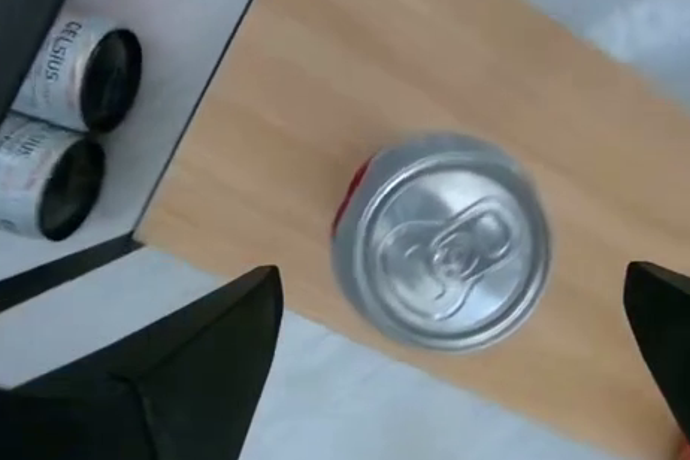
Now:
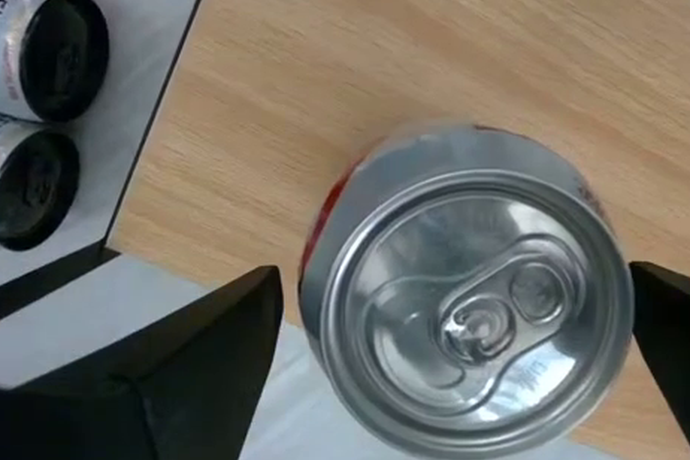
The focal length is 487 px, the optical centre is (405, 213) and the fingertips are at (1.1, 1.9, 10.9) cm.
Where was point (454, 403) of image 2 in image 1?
[439, 311]
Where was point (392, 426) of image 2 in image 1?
[398, 332]
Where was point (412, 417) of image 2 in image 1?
[411, 324]
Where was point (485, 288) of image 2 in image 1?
[459, 230]
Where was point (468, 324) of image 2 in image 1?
[448, 255]
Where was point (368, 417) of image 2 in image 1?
[382, 325]
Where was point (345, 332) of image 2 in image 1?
[369, 260]
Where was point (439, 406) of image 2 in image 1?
[430, 314]
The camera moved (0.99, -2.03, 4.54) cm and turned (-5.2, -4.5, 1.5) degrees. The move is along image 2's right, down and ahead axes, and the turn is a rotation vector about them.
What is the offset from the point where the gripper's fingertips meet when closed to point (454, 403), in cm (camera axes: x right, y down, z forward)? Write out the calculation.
Same point in image 1: (439, 311)
Lens distortion: small
Without the rotation = (439, 311) rotated by (5.2, 4.5, -1.5) degrees = (479, 265)
Disparity in y = 265 - 403 = -138 px
Pixels from centre = 265 - 213 = 52 px
Depth = (focal length · move down - pixels from centre · move ahead) / disparity = (487 · (-2.03) - 52 · 4.54) / (-138) = (-988.61 - 236.08) / (-138) = -1224.69 / (-138) = 8.9 cm
Right of the camera = (x - centre x) · depth / focal length = (454 - 405) · 8.9 / 487 = 0.9 cm
Down from the camera = (y - centre y) · depth / focal length = (403 - 213) · 8.9 / 487 = 3.5 cm
From the fingertips = (right, down, depth) - fingertips = (0.9, 3.5, 8.9) - (1.1, 1.9, 10.9) = (-0.2, 1.6, -2.0) cm
Between the fingers? maybe
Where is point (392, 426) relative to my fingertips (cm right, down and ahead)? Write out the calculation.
Same point in image 1: (398, 332)
Lens distortion: small
Without the rotation = (398, 332) rotated by (5.2, 4.5, -1.5) degrees = (439, 286)
Disparity in y = 286 - 426 = -140 px
Pixels from centre = 286 - 213 = 73 px
Depth = (focal length · move down - pixels from centre · move ahead) / disparity = (487 · (-2.03) - 73 · 4.54) / (-140) = (-988.61 - 331.42) / (-140) = -1320.03 / (-140) = 9.4 cm
Right of the camera = (x - centre x) · depth / focal length = (392 - 405) · 9.4 / 487 = -0.3 cm
Down from the camera = (y - centre y) · depth / focal length = (426 - 213) · 9.4 / 487 = 4.1 cm
From the fingertips = (right, down, depth) - fingertips = (-0.3, 4.1, 9.4) - (1.1, 1.9, 10.9) = (-1.4, 2.2, -1.5) cm
Between the fingers? maybe
